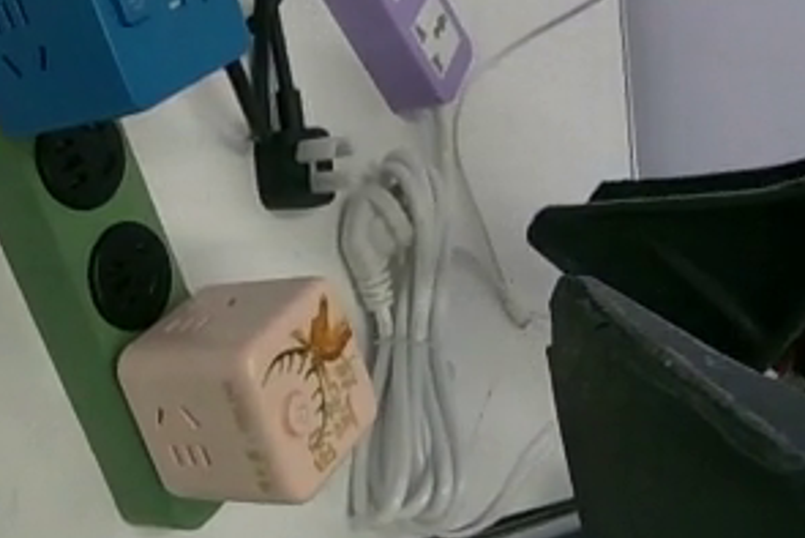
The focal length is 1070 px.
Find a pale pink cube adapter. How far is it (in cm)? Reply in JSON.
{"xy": [246, 383], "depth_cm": 31.8}
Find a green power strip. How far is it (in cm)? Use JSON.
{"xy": [64, 197], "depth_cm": 34.2}
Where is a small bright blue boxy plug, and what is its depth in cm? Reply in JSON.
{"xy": [96, 6], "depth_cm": 28.3}
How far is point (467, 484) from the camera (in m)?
0.57
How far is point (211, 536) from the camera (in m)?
0.42
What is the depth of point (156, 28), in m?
0.30
